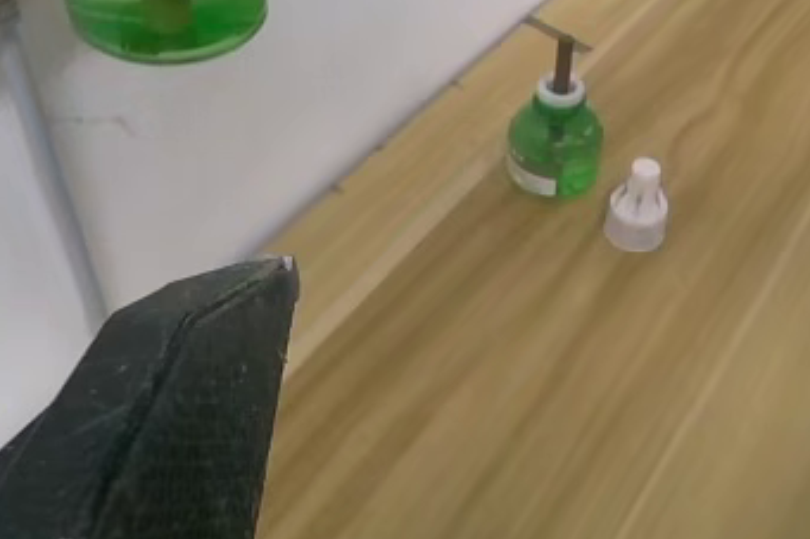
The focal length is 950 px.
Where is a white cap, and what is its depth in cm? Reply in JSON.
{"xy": [637, 207], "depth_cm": 43.5}
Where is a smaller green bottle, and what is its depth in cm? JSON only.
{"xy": [557, 131], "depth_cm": 45.1}
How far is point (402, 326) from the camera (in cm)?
40.3
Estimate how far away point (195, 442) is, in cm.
7.4
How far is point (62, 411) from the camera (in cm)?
6.9
